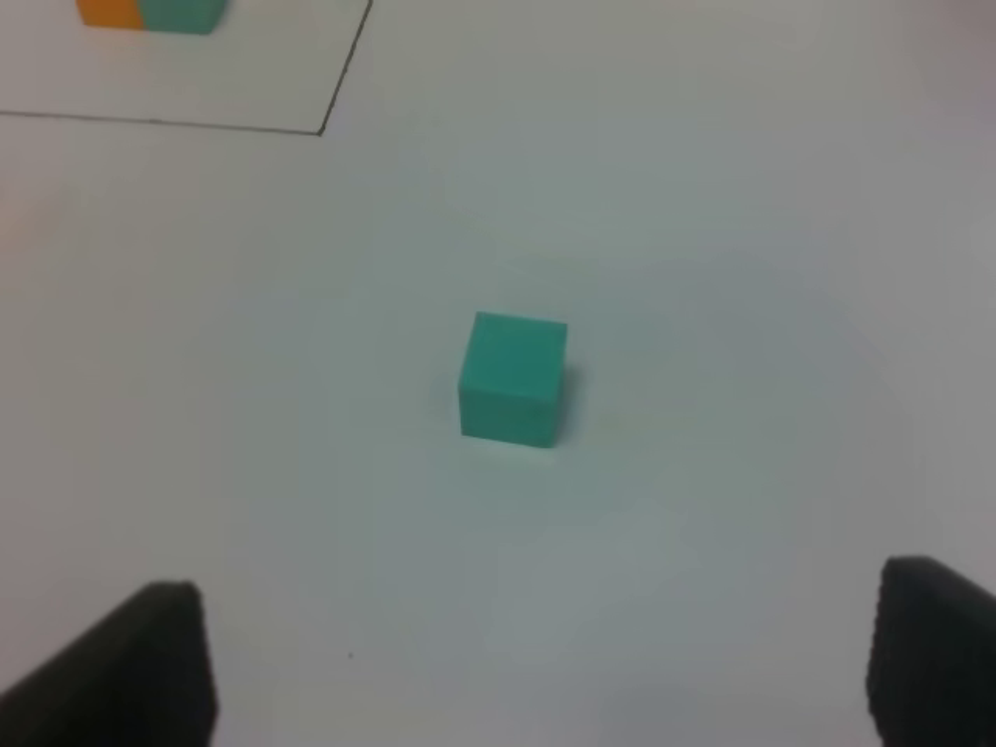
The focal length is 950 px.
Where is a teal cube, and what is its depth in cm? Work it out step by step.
Location: (512, 378)
Opposite edges: (504, 441), (521, 318)
Apparent size = √((521 − 504)² + (441 − 318)²) = 124 px
Real size ≈ 5.4 cm
Depth = focal length × real size / apparent size = 950 × 5.4 / 124 = 41.4 cm
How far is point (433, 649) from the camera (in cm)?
36.1
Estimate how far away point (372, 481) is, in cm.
40.5
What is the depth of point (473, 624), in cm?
36.7
